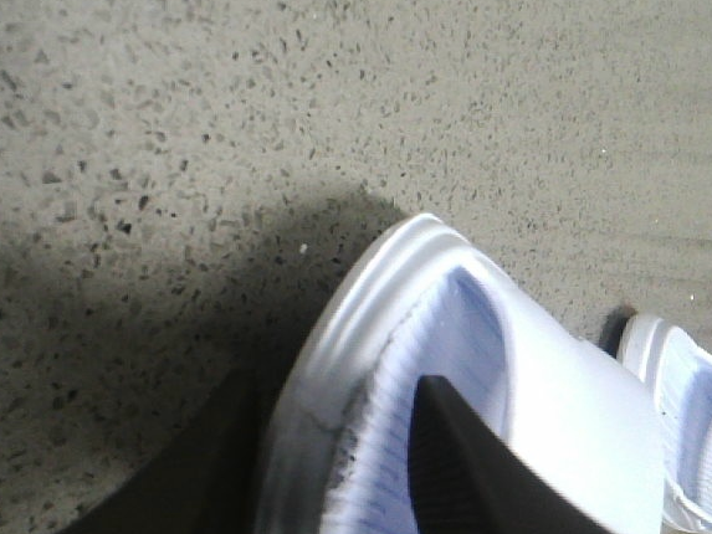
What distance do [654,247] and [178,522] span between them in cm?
35.4

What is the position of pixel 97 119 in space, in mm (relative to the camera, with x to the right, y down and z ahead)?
(-49, -28, 114)

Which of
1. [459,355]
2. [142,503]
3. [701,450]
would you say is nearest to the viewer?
[142,503]

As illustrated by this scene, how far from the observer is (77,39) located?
0.360ft

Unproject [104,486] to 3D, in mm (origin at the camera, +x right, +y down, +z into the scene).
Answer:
(-50, 44, 124)

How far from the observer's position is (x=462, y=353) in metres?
0.157

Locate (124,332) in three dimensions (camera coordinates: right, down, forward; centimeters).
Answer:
(-4.6, 1.3, 12.3)

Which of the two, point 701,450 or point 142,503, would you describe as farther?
point 701,450

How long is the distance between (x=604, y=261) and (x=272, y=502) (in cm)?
24.1

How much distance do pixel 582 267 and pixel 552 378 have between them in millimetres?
143

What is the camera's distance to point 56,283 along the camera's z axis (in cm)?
11.2

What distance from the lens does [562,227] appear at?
269 mm

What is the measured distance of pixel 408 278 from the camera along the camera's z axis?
0.145 m

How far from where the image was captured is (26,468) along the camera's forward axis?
0.367 ft

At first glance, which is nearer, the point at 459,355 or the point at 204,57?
the point at 204,57

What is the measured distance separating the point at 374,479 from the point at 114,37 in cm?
10.4

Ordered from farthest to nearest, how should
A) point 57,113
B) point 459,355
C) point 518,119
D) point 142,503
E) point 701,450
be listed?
point 701,450 > point 518,119 > point 459,355 > point 57,113 > point 142,503

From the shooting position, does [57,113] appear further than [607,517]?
No

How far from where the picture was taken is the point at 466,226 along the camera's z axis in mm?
213

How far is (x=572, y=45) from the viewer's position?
0.845 feet

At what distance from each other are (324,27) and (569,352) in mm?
111

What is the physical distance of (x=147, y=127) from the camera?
0.399ft

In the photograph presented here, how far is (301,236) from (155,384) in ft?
0.165
